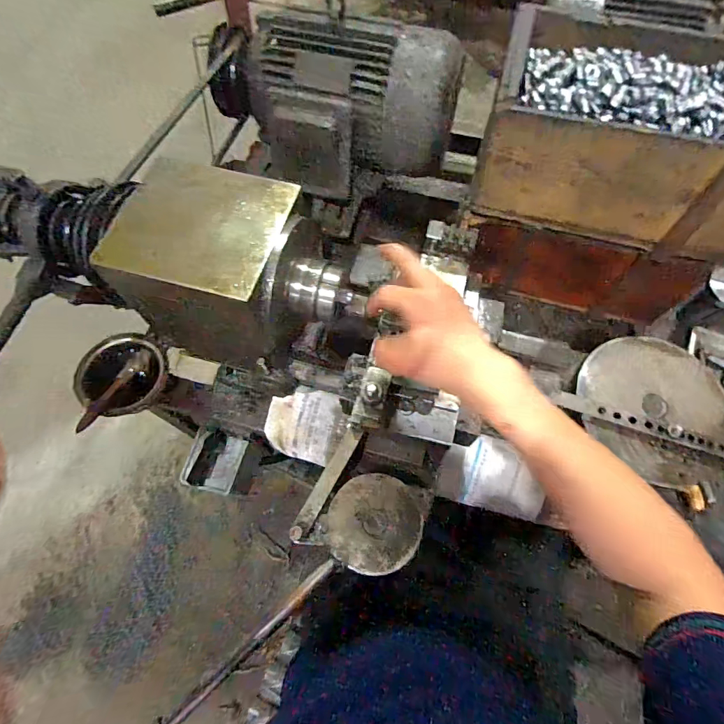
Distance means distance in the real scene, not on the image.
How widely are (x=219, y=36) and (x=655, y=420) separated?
32.02 inches

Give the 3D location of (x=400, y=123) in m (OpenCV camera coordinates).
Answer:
(0.056, -0.343, 0.613)

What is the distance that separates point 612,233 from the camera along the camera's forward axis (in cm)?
56.2

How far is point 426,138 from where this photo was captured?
0.619 meters

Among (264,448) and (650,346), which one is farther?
(264,448)

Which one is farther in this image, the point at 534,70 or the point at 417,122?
the point at 417,122

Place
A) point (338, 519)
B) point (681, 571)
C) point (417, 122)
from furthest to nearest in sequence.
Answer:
point (417, 122)
point (338, 519)
point (681, 571)

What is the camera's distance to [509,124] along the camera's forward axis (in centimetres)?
49.9

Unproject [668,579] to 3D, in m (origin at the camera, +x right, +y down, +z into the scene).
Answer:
(0.210, 0.149, 0.279)

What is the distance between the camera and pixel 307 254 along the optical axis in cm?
72.2

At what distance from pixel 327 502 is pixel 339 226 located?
468 millimetres

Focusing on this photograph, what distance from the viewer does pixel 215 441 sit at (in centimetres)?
68.9

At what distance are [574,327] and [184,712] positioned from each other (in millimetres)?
736

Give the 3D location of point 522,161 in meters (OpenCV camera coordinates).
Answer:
(0.198, -0.247, 0.521)

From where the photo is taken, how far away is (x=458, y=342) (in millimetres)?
325

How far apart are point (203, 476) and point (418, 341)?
50.2cm

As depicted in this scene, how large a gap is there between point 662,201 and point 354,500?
0.516 meters

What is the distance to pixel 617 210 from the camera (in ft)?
1.777

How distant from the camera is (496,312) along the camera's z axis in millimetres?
570

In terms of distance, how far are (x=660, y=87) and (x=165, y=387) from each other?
0.769 metres

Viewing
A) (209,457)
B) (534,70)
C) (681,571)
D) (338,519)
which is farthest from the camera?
(209,457)

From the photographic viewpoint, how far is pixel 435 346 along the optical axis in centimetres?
32.4

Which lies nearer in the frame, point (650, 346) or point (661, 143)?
point (661, 143)
